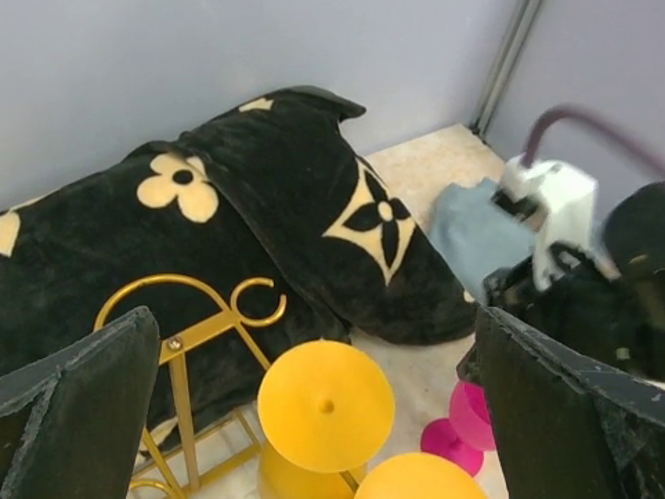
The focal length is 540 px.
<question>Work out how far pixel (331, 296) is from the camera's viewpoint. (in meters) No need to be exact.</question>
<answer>Approximately 0.59m.</answer>
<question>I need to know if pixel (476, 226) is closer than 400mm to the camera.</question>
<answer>nope</answer>
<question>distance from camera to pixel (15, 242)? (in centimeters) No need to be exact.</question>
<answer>It's roughly 50cm from the lens.</answer>
